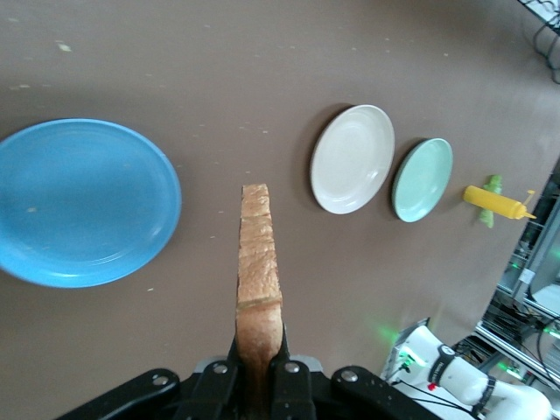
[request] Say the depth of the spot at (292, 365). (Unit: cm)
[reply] 11.8cm.
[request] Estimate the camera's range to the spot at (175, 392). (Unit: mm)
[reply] 109mm.
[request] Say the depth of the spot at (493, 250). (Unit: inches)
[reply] 53.5in.
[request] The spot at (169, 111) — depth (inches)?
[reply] 16.0in.
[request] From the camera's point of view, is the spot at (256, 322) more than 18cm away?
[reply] Nope.
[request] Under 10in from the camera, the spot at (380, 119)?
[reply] Nope.
